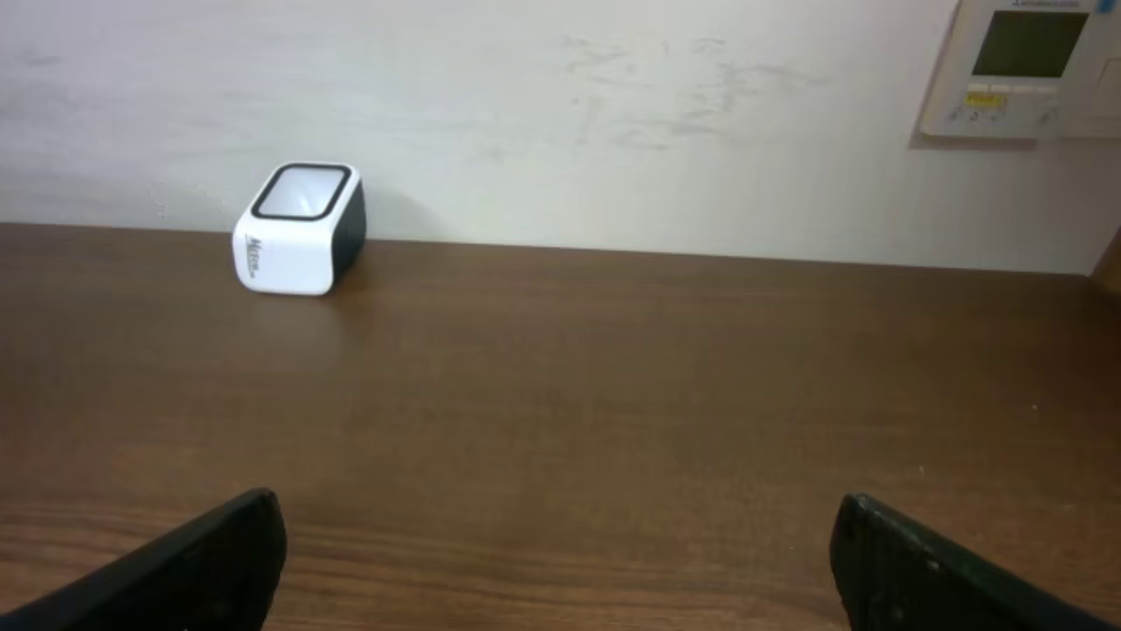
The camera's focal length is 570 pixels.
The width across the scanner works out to 11.7 cm.
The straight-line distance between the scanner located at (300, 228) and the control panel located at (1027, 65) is 68.2 cm.
